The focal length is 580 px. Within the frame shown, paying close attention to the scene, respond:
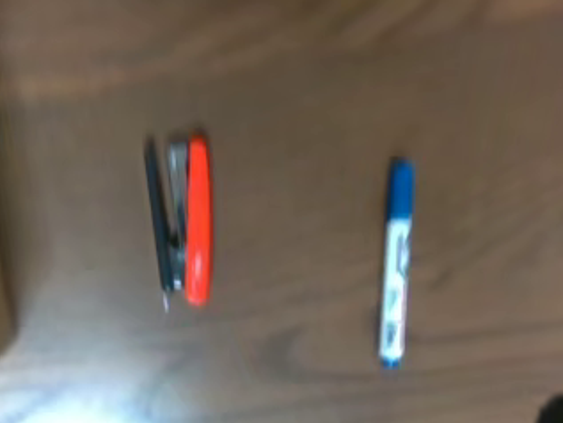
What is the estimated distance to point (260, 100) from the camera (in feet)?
1.294

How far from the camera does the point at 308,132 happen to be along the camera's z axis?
0.402m

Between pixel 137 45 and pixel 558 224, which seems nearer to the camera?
pixel 137 45

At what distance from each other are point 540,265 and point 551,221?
1.32 inches

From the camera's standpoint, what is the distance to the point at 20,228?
0.356 metres

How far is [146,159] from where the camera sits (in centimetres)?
37.4

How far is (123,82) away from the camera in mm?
373

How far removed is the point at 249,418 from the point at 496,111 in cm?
28.0

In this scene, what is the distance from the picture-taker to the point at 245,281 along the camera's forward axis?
0.391m

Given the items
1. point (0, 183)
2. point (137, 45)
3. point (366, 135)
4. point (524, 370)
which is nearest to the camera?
point (0, 183)

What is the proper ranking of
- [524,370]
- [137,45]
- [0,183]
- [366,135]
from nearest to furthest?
1. [0,183]
2. [137,45]
3. [366,135]
4. [524,370]

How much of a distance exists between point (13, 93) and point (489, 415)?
1.321 ft

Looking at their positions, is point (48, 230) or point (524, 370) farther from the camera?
point (524, 370)

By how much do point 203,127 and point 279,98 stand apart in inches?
2.19

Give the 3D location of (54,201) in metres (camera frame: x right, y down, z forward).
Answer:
(-0.147, -0.006, 0.361)

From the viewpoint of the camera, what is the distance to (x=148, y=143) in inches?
14.79

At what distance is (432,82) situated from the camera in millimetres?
424

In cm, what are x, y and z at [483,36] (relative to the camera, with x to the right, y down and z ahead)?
(14.2, -12.4, 43.4)

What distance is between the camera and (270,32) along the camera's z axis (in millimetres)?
396

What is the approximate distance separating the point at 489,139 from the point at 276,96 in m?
0.159

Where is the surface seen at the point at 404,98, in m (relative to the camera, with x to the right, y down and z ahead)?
(0.084, -0.078, 0.419)

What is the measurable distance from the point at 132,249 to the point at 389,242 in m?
0.174
